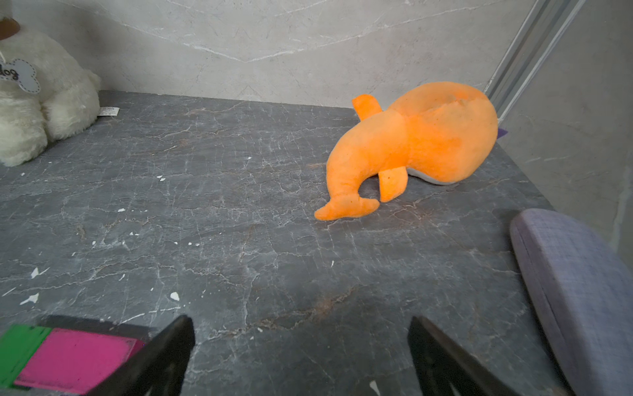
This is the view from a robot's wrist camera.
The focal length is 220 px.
The magenta block @ (75, 356): left or right of the hand?
A: left
B: right
A
How far ahead, along the approach direction, is the magenta block @ (75, 356) from the gripper fingers?
1.8 cm
Using the camera on my hand, how far up or down is the magenta block @ (75, 356) from where I point?
A: 5.6 cm up
B: 5.6 cm down
B
